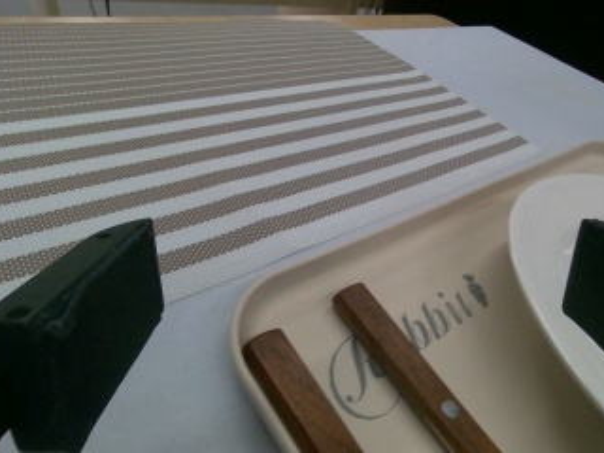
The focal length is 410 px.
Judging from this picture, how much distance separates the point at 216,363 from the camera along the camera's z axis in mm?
154

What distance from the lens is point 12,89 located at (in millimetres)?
257

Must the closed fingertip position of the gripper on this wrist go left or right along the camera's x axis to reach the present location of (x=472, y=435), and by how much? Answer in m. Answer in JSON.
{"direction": "right", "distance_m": 0.044}

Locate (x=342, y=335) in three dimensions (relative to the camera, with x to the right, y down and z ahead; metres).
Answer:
(0.017, 0.045, 0.170)

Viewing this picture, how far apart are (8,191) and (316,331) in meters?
0.157

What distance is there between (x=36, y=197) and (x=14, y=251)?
34 millimetres

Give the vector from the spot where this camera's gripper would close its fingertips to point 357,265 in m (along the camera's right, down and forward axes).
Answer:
(0.013, 0.017, 0.087)

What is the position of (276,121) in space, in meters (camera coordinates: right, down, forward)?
(-0.017, -0.073, 0.288)

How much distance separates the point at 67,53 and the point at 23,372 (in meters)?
0.314

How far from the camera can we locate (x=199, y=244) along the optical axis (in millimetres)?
194

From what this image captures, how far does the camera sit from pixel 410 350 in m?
0.157

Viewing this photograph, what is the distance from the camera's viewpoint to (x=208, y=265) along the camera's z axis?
0.187m

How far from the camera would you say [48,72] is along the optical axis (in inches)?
10.99

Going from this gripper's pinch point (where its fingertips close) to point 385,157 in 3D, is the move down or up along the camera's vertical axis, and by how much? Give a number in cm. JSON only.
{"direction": "up", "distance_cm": 5.0}

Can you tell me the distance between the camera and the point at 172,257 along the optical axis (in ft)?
0.610

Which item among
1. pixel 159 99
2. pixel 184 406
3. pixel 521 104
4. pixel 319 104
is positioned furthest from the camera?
pixel 521 104

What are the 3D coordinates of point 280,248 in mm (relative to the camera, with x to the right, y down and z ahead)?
(-10, 11, 202)

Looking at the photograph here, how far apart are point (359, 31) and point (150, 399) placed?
454mm

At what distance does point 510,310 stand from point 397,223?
0.229 ft

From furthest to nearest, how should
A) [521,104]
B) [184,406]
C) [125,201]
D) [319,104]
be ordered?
[521,104], [319,104], [125,201], [184,406]

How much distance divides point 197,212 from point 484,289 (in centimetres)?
15.0

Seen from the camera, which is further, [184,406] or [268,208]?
[268,208]

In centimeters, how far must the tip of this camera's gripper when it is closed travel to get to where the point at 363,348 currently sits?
7.4

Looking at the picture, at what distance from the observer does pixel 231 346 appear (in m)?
0.160

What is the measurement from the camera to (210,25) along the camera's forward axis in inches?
15.59

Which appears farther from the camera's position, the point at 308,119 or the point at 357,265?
the point at 308,119

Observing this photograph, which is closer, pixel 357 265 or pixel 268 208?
pixel 357 265
